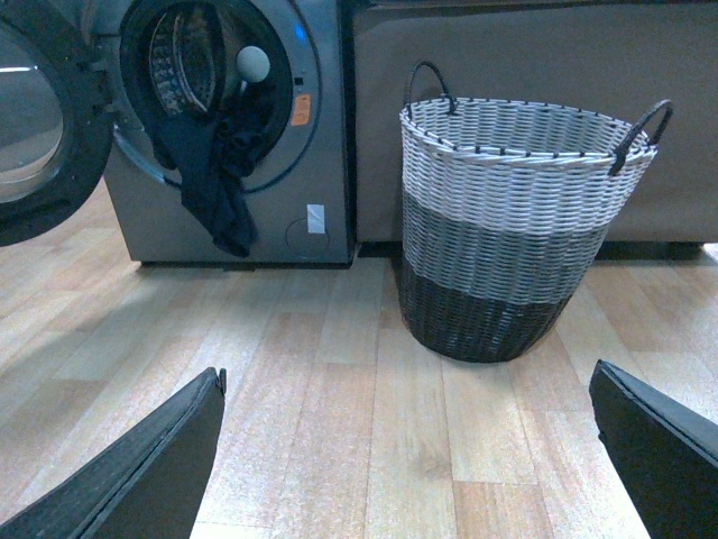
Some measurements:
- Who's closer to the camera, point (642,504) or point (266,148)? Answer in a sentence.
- In this photo, of point (642,504) and point (266,148), the one closer to the camera is point (642,504).
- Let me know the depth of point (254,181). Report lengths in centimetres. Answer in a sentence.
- From the viewpoint of this photo, point (254,181) is 102.6 cm away.
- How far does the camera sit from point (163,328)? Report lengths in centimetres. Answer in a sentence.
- Along the camera's viewing axis, point (163,328) is 100.4 cm out.
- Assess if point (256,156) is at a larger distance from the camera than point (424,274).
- Yes
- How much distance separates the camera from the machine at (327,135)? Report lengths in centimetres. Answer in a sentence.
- The distance from the camera to the machine at (327,135) is 95.7 cm.
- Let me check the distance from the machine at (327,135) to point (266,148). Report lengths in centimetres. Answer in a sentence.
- Point (266,148) lies at a distance from the machine at (327,135) of about 14.0 cm.
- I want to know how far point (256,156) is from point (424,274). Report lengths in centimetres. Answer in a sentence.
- The Euclidean distance from point (256,156) to point (424,274) measures 46.6 cm.
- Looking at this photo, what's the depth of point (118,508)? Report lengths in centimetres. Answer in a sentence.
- The image puts point (118,508) at a depth of 6.4 cm.
